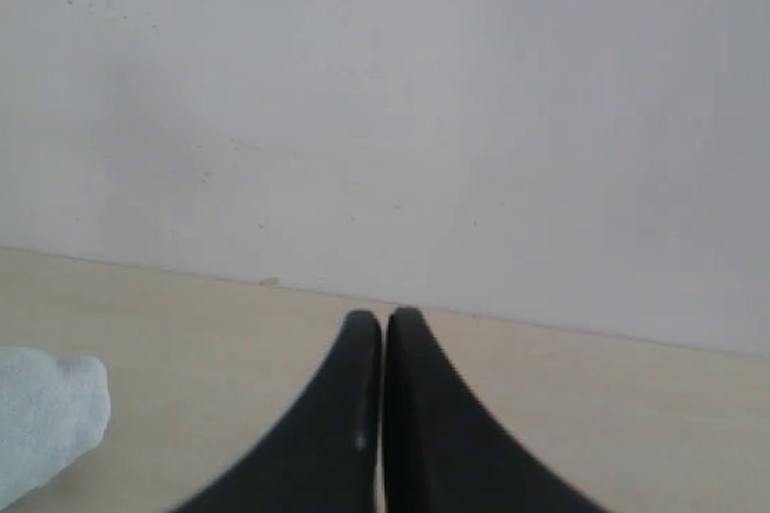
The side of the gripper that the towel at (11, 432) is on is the left.
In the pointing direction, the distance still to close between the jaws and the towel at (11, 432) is 20 centimetres.
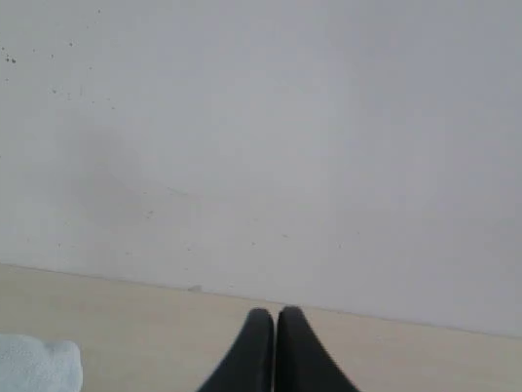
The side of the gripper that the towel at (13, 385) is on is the left.
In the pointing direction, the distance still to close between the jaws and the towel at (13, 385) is 20 centimetres.
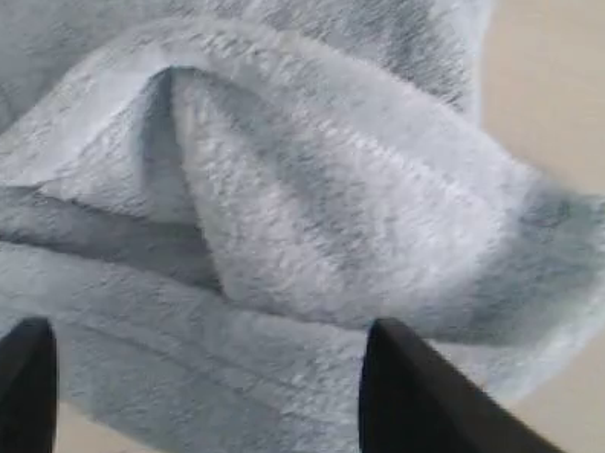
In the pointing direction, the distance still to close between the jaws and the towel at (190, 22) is 11 centimetres.
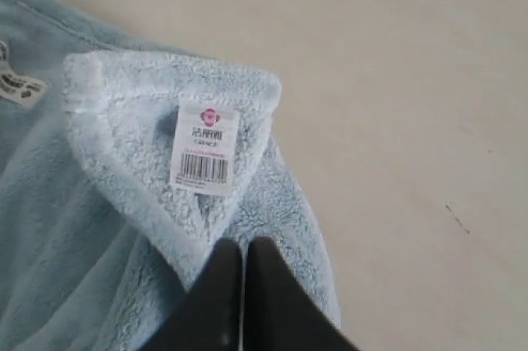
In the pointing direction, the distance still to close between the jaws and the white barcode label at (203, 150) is 13 centimetres.
